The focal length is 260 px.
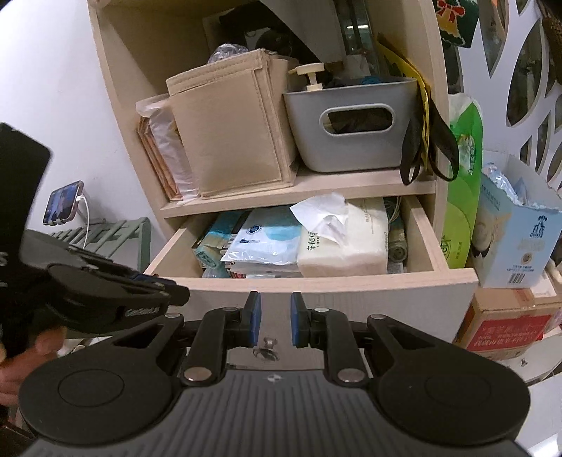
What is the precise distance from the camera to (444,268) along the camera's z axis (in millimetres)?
205

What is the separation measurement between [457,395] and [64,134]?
571 millimetres

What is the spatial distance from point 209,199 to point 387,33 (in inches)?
15.86

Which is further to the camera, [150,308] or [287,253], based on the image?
[287,253]

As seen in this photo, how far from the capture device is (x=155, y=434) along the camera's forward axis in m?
0.036

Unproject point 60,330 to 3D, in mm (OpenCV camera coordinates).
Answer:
(-127, 56, 108)

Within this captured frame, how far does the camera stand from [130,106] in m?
0.304

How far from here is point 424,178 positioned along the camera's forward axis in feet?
0.882

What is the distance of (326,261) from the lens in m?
0.273

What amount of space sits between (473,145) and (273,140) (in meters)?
0.302

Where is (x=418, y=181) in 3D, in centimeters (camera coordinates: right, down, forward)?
(16.8, -6.3, 26.9)

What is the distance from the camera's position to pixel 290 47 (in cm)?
59.9

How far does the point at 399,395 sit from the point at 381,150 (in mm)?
297

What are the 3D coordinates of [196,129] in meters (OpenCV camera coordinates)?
(-0.097, -0.130, 0.294)

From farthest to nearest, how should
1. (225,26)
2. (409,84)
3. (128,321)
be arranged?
1. (225,26)
2. (409,84)
3. (128,321)

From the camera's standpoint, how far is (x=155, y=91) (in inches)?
13.84

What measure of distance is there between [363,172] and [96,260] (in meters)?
0.307

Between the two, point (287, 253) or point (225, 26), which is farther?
point (225, 26)

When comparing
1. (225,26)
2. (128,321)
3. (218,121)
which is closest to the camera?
(128,321)

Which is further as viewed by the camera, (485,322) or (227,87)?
(485,322)

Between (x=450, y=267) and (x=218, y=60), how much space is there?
0.521m

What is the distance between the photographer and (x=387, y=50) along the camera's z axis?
0.308m

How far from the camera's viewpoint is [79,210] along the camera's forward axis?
436 millimetres
